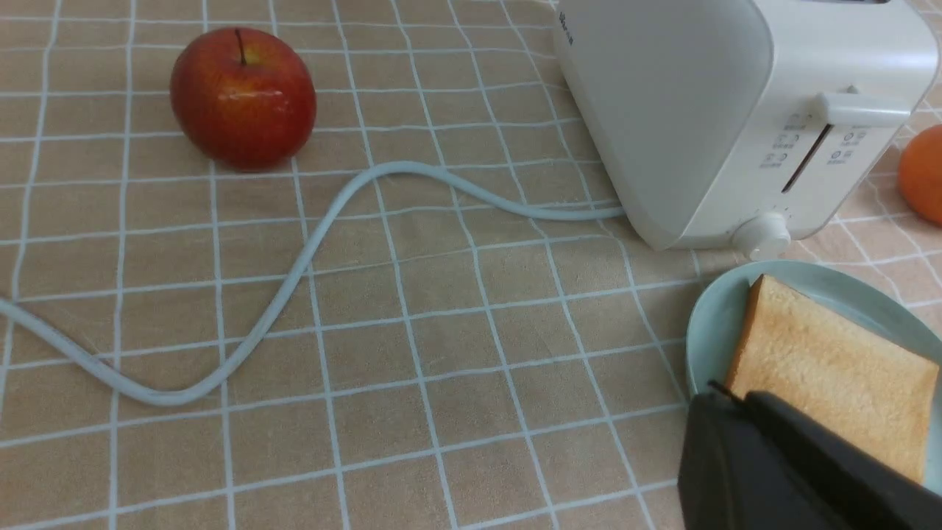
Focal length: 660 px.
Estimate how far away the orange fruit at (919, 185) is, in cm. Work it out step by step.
Actual size: about 6.3 cm
Edge pixels: (919, 132), (919, 216)
Apparent size = 216 - 132 = 84 px
Distance = focal length * actual size / apparent size = 660 * 6.3 / 84 = 49.5 cm
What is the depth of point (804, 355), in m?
0.392
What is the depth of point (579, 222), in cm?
44.4
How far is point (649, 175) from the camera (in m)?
0.402
